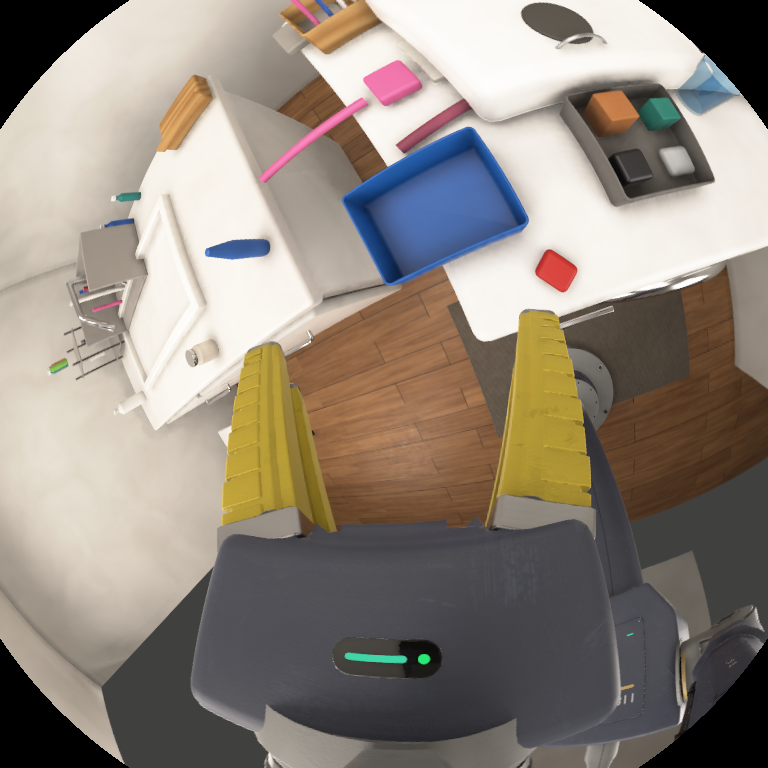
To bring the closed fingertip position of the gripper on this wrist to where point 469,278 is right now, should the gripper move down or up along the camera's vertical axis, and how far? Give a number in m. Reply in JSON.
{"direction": "up", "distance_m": 0.152}

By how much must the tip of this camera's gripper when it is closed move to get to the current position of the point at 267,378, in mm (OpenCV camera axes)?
(-59, 12, -35)

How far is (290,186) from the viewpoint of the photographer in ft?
1.928

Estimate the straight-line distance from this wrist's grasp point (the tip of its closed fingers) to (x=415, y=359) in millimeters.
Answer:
1295

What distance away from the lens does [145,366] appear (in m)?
1.014

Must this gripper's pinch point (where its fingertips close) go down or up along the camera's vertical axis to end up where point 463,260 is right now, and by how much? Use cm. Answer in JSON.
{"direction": "up", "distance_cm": 18.0}

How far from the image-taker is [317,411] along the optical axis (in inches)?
72.86

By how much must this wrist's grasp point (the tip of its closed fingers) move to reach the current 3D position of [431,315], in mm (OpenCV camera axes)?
(220, -316, 1154)

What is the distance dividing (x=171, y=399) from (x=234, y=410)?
4.133 ft

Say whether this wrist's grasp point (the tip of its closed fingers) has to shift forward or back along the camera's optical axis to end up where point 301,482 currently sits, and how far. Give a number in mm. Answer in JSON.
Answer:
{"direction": "back", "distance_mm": 66}

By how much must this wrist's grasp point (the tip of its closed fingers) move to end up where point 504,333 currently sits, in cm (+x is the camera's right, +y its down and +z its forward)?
(19.0, -6.9, 27.9)

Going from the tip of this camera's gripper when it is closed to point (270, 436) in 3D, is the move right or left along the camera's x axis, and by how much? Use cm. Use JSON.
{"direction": "left", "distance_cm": 4.6}

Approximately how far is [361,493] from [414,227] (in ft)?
6.558

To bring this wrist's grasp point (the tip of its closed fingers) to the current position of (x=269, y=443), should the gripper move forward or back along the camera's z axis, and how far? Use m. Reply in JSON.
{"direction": "back", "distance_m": 0.064}

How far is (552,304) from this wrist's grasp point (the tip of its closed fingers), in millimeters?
355

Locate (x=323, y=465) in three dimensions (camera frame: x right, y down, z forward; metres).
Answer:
(-0.473, 0.638, 2.075)

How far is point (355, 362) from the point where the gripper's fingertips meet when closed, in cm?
144.1

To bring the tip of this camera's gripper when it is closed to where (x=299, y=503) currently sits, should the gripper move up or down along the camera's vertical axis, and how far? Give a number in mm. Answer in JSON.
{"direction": "down", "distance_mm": 47}

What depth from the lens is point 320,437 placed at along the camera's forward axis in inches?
76.73

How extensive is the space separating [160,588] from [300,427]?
6.964 feet
